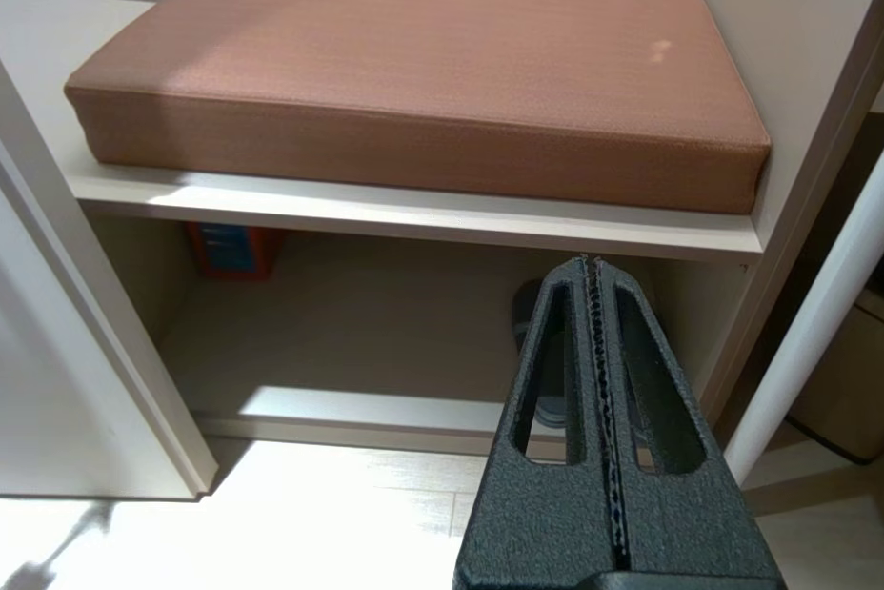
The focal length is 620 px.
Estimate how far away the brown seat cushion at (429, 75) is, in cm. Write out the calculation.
Actual size ≈ 65.1 cm
Edges: (100, 49), (751, 101)
Size in pixels = √((751 − 100)² + (101 − 49)²) = 653 px
Depth = focal length × actual size ÷ size in pixels = 620 × 65.1 ÷ 653 = 61.8 cm
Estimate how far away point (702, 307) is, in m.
0.780
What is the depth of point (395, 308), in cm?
98.8
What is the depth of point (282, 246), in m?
1.061
